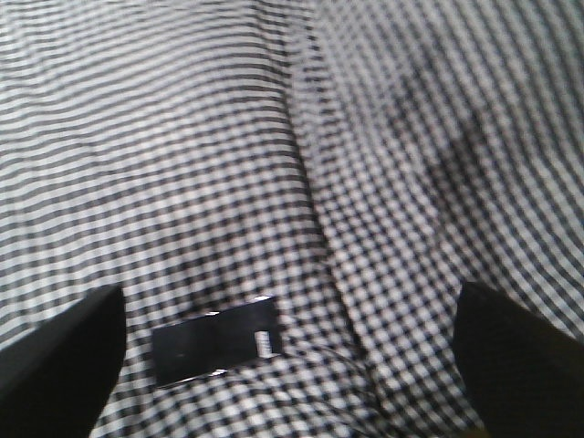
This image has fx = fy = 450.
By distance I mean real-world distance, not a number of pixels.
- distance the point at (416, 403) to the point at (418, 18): 21.0 inches
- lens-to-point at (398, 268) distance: 24.6 inches
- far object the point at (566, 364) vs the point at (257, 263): the point at (257, 263)
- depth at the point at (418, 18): 26.2 inches
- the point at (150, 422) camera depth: 21.1 inches
